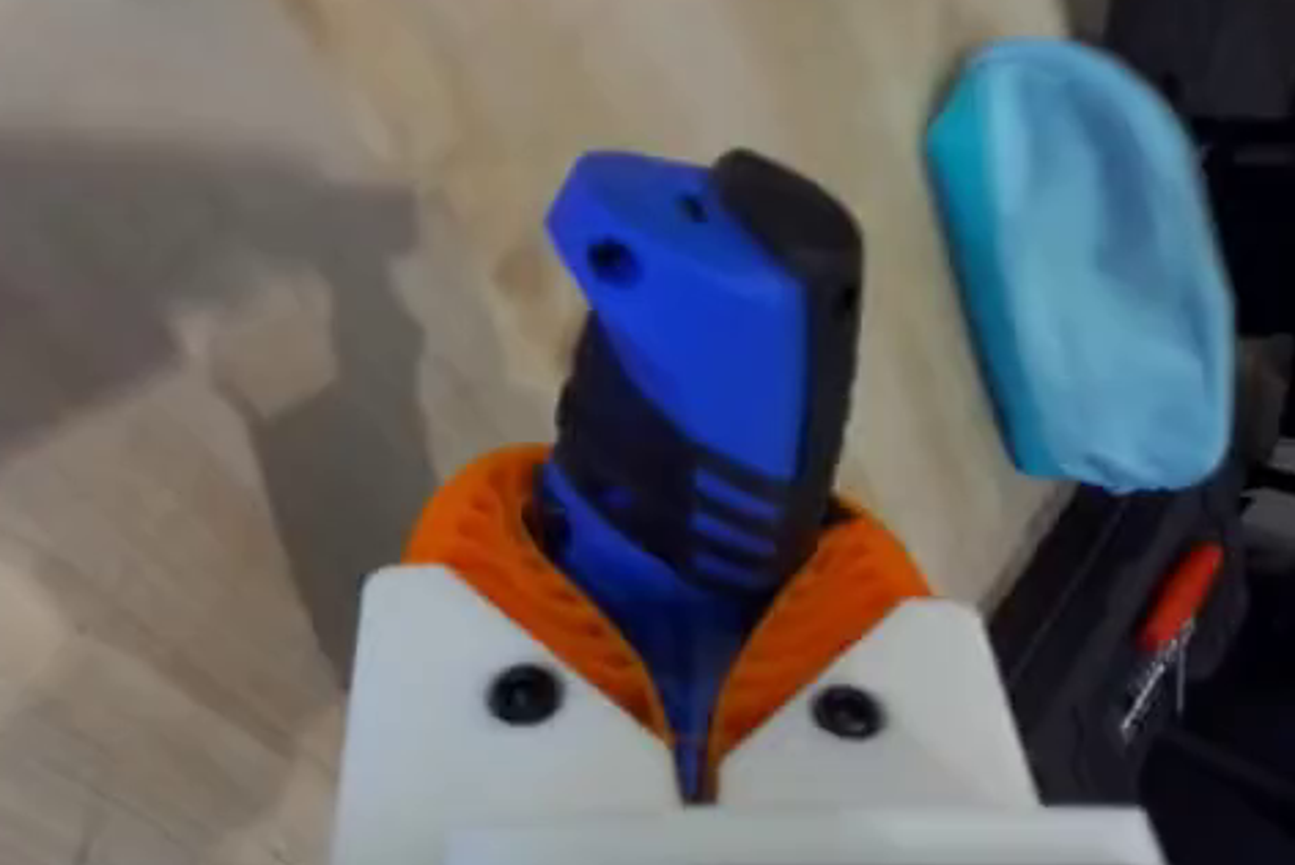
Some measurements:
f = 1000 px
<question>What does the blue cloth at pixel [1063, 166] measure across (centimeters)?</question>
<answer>Probably around 9.9 centimeters.</answer>
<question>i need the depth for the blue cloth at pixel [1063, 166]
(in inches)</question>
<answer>Roughly 15.6 inches from the viewpoint.</answer>
